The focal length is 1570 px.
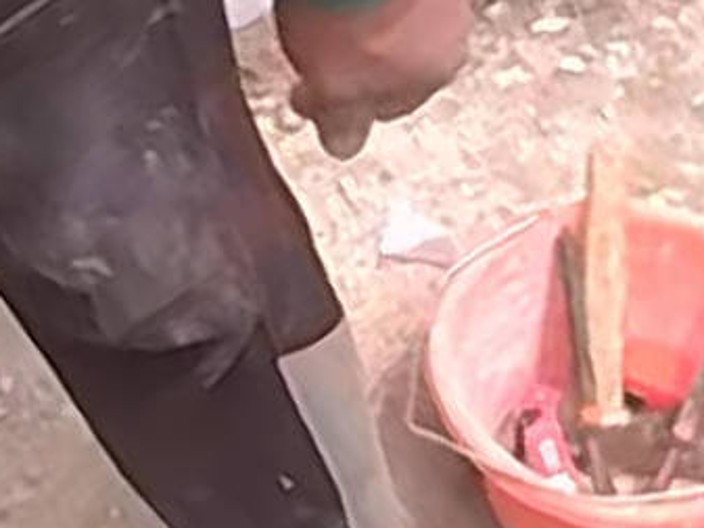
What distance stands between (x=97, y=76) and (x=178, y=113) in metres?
0.045

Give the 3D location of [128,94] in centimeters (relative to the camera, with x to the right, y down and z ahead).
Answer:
(-7.9, -6.0, 55.7)

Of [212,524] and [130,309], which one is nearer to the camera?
[130,309]

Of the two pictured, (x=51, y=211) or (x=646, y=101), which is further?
(x=646, y=101)

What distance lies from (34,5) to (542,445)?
59.2 centimetres

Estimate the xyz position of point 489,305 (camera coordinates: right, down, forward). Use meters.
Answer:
(0.089, 0.027, 1.019)

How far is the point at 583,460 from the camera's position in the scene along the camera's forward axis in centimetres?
103.3

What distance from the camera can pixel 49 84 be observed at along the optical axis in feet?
1.806

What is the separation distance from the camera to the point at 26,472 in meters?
1.075

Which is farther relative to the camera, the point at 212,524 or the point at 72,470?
the point at 72,470

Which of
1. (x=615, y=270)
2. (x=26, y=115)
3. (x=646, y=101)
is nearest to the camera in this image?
(x=26, y=115)

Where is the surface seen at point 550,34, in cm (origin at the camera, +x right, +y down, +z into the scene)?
(17.0, -19.6, 133.9)

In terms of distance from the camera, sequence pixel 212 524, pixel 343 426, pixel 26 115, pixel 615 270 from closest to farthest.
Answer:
pixel 26 115 < pixel 343 426 < pixel 212 524 < pixel 615 270

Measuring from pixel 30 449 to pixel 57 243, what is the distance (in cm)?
51.1

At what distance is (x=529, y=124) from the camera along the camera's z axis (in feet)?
4.213

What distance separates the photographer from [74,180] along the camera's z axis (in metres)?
0.576

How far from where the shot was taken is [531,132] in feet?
4.177

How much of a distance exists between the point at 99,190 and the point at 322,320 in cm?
20.8

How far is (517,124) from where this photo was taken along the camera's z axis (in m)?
1.282

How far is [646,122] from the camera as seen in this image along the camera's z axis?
50.30 inches

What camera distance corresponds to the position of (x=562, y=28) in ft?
4.421

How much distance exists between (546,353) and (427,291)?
0.488ft
